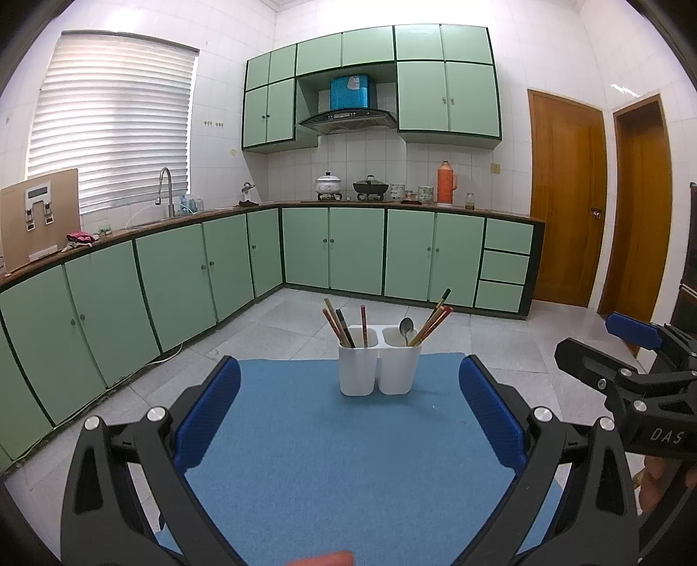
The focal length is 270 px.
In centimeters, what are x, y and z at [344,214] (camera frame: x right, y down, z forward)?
(-4.6, -54.9, 202.9)

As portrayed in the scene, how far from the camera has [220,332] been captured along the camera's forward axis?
5.384 feet

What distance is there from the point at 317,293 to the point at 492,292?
1.451m

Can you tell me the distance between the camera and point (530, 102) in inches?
61.87

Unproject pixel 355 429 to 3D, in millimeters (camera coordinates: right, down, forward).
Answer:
(8, 243, 409)

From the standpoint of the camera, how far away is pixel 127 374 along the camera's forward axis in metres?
1.004

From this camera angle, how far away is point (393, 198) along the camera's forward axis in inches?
77.18

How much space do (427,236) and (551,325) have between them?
1264mm

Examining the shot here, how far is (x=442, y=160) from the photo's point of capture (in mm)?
2104

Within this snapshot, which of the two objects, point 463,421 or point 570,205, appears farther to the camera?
point 570,205

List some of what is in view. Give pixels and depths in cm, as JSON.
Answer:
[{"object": "orange flask", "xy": [445, 187], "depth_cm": 175.3}, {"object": "white two-cup utensil holder", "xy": [379, 368], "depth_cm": 47.6}, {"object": "blue mat", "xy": [349, 457], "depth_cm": 35.2}, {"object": "metal spoon", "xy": [406, 328], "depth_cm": 49.7}, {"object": "sink tap", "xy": [170, 196], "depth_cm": 151.9}, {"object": "tiled floor", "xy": [283, 322], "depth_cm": 181.3}]

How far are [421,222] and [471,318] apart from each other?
80.7 cm

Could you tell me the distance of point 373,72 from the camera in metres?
1.745

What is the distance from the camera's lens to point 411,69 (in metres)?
1.512

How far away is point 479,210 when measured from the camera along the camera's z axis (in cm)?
169.3

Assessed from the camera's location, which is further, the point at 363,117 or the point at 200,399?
the point at 363,117

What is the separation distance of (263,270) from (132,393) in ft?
4.650

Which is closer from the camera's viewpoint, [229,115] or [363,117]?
[363,117]
